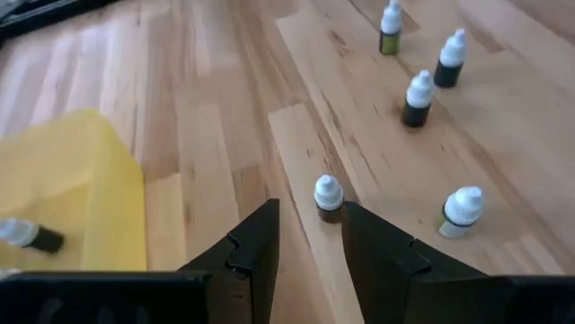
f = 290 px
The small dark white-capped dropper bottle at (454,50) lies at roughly 0.22 m from the camera.
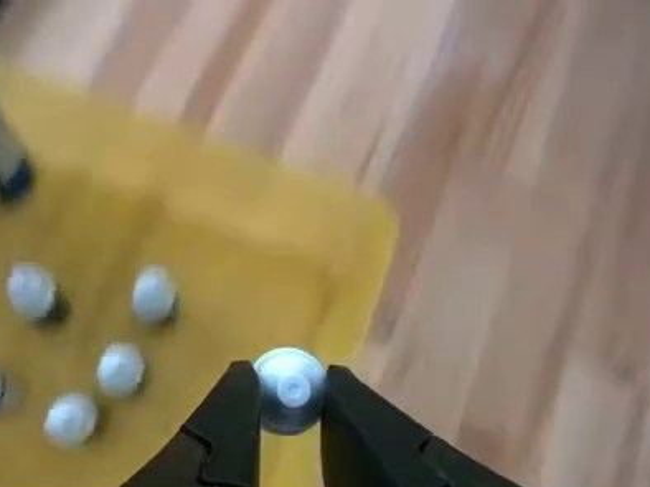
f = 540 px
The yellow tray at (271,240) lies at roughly 0.28 m from the camera.
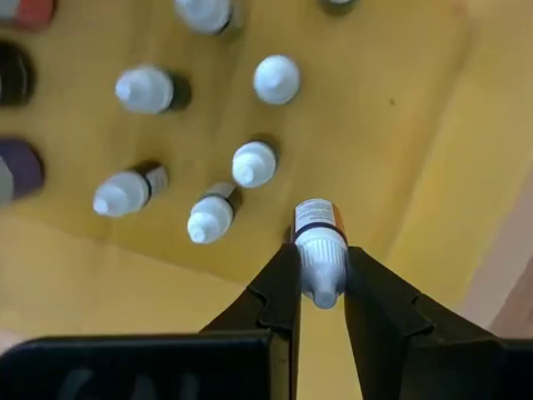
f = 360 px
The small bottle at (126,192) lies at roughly 0.15 m from the camera.
